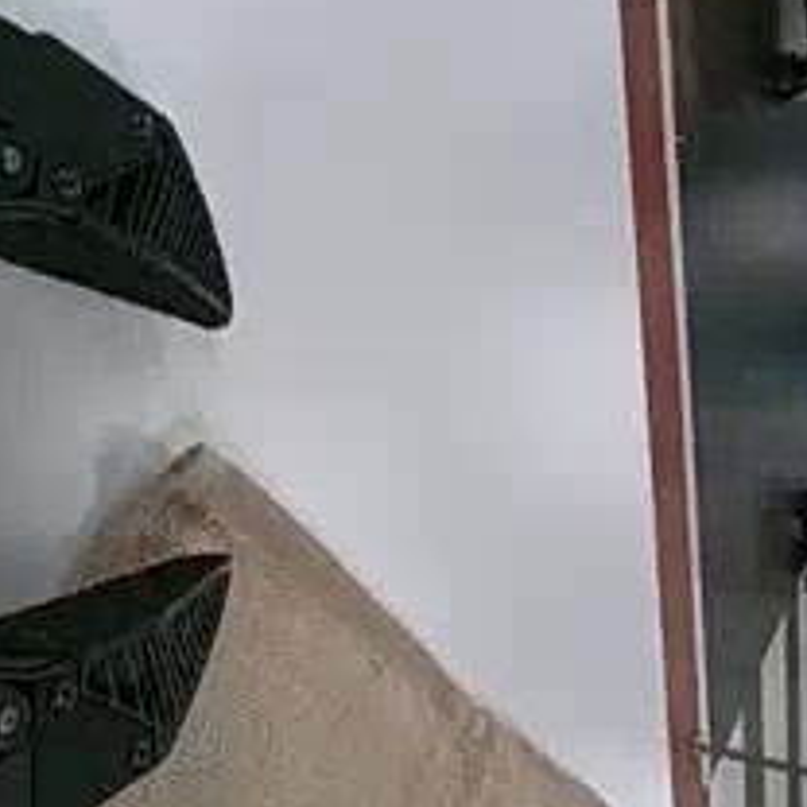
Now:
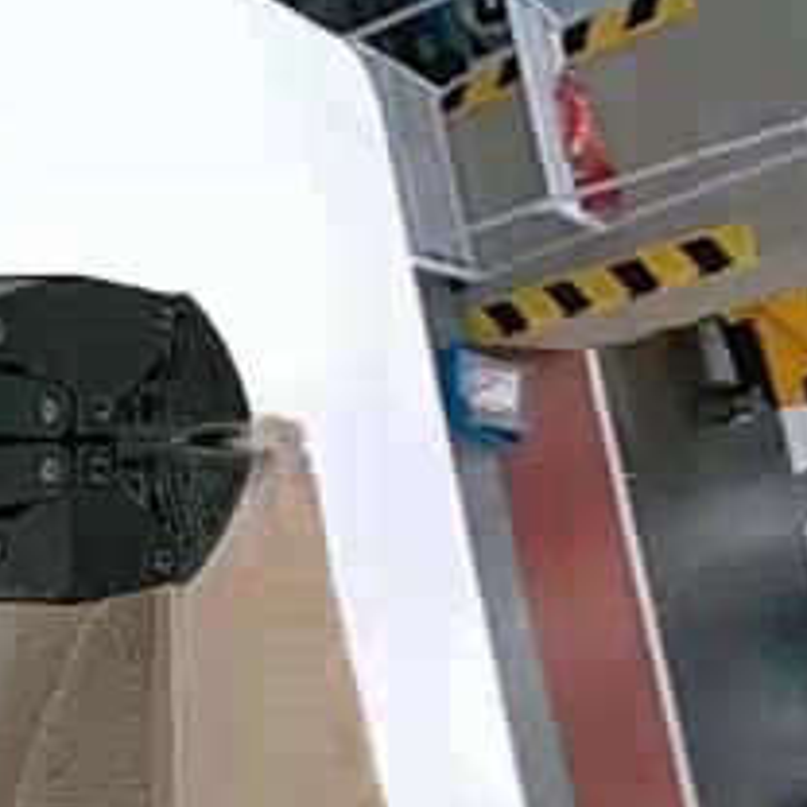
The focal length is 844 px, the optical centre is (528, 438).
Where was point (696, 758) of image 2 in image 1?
[700, 438]
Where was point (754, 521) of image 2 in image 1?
[797, 215]
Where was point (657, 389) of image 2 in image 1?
[724, 38]
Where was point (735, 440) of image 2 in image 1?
[794, 120]
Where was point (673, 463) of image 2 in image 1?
[727, 134]
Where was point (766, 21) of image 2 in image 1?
out of view
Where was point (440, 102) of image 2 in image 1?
out of view
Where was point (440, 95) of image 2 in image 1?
out of view
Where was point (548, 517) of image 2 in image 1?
hidden
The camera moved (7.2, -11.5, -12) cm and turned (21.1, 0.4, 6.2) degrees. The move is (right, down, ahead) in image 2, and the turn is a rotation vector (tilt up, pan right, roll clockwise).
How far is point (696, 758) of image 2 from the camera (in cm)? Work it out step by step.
Same point in image 1: (700, 438)
Lens distortion: small
Corrected for the turn = (700, 438) rotated by (-21.1, -0.4, -6.2) degrees = (722, 742)
Parallax in x = 722 - 696 = 26 px
Pixels from centre = 722 - 528 = 194 px
Depth = (focal length × move right - pixels from centre × move ahead) / parallax = (844 × 7.2 - 194 × (-12)) / 26 = (6076.8 - (-2328)) / 26 = 8404.8 / 26 = 323.3 cm
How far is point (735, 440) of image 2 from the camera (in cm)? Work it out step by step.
Same point in image 1: (794, 120)
Lens distortion: small
Corrected for the turn = (794, 120) rotated by (-21.1, -0.4, -6.2) degrees = (752, 420)
Parallax in y = 420 - 440 = -20 px
Pixels from centre = 420 - 438 = -18 px
Depth = (focal length × move down - pixels from centre × move ahead) / parallax = (844 × (-11.5) - (-18) × (-12)) / (-20) = (-9706 - 216) / (-20) = -9922 / (-20) = 496.1 cm
